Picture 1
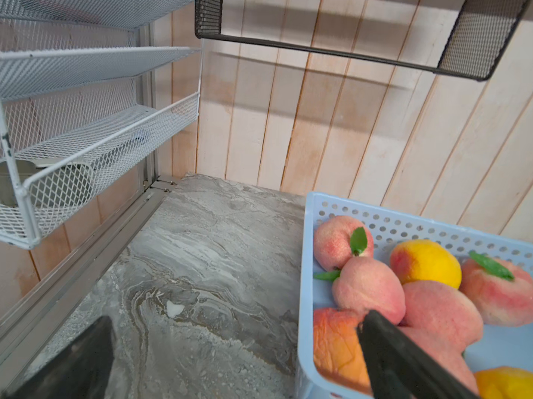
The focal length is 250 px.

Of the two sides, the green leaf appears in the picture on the right.
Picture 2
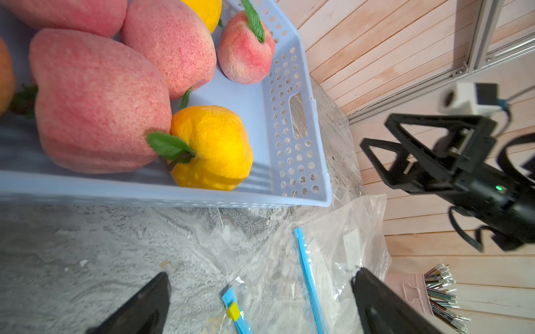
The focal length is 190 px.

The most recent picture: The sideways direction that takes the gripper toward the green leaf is left.
